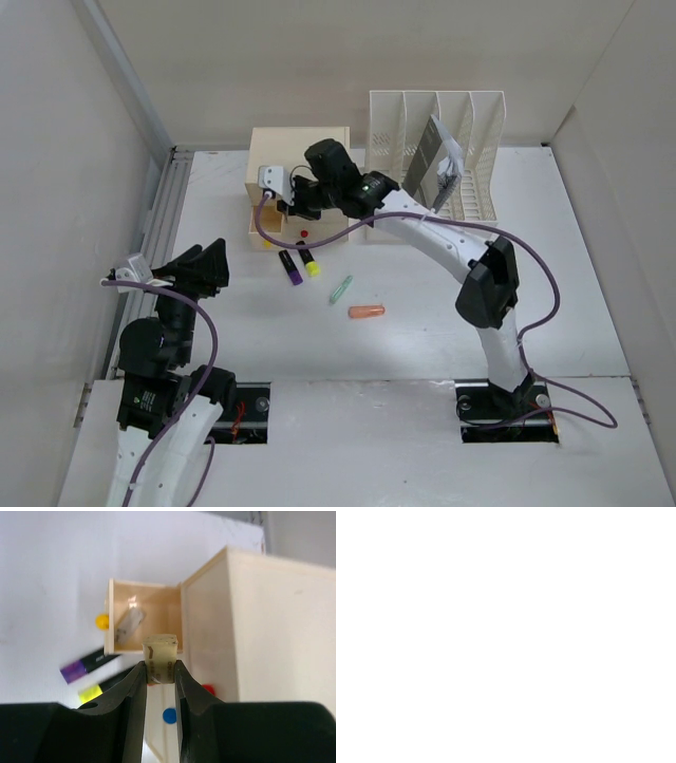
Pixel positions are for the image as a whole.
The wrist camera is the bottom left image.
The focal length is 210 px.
Question: Depth to the small cream eraser-like block at (x=161, y=648), please. (in mm) Roughly is fine.
Answer: 133

Question: Set the gripper width for the small cream eraser-like block at (x=161, y=648): how wide is it (mm)? Roughly is fine.
Answer: 21

Question: What depth does the camera see the yellow knob at (x=102, y=621) at (mm)? Roughly is fine.
Answer: 229

Question: Measure longest side of the small cream eraser-like block at (x=161, y=648). (in mm) Roughly is fine.
Answer: 34

